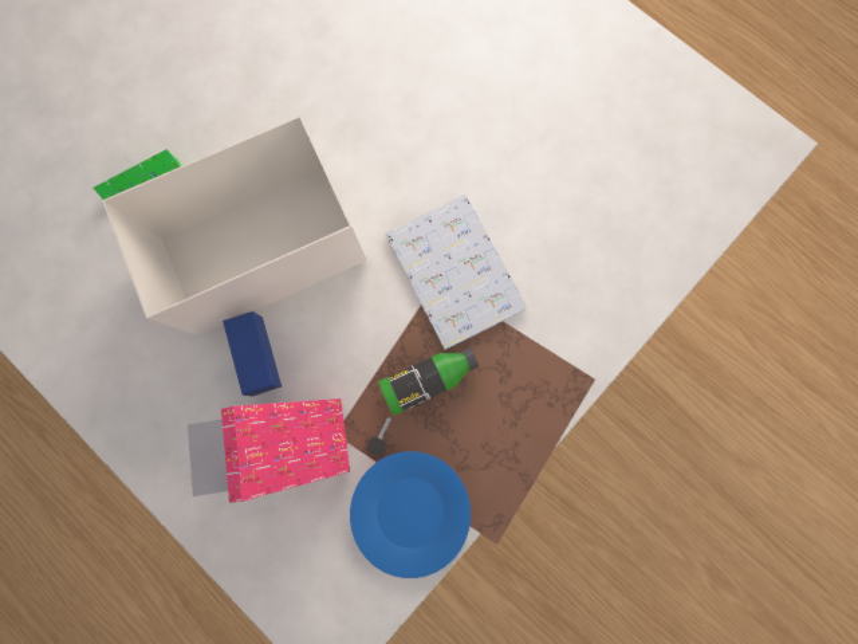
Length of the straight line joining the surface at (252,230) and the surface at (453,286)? About 32.6 cm
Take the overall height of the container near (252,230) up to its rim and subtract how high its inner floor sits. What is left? About 14.5 cm
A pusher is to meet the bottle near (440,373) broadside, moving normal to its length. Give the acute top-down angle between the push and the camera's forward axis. About 25°
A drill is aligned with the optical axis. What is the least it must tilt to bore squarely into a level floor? About 10°
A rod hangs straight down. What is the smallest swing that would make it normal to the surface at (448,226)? About 0°
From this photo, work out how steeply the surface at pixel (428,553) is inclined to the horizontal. About 20°
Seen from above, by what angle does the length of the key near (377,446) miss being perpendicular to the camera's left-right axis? About 30°
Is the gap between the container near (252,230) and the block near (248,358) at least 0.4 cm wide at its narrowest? Yes
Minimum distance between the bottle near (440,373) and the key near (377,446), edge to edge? About 1.3 cm
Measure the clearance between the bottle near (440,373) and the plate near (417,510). About 5.3 cm
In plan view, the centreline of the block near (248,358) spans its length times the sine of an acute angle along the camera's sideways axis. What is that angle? About 14°
